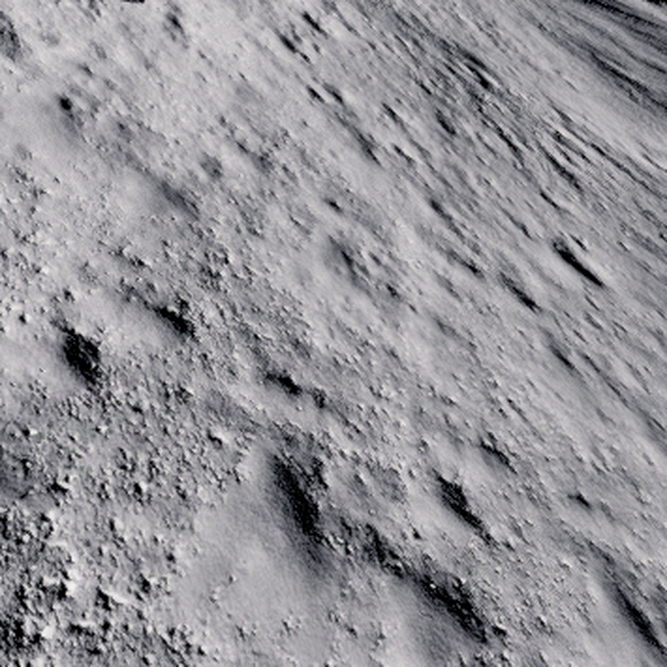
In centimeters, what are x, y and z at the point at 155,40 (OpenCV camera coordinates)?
(-314, -528, 1081)

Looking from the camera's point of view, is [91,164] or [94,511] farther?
[91,164]

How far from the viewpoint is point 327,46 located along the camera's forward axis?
15410 millimetres

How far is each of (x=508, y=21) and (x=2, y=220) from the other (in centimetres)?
3612

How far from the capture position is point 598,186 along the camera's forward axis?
18.2m

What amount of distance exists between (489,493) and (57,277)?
17.2 feet

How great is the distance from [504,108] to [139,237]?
16.5m

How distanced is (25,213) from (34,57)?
3.32 metres

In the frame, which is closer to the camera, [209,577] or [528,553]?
[209,577]

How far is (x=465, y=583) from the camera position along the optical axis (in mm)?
6196

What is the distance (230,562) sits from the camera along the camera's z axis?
5.36 meters

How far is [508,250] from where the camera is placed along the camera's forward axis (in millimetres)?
11889

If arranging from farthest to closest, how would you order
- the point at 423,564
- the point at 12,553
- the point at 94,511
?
the point at 423,564, the point at 94,511, the point at 12,553

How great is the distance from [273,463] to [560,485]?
154 inches

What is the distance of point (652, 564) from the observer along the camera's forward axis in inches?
293

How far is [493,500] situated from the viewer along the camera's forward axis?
7.08 m

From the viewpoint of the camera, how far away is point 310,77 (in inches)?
524

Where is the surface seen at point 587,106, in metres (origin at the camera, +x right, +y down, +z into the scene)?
(12.47, -11.19, 27.06)

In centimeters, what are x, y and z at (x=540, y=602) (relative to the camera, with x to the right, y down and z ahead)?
(220, 278, 640)

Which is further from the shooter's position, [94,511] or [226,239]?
[226,239]

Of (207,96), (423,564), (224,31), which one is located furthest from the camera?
(224,31)

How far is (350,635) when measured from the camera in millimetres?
5389

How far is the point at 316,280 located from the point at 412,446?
2658mm
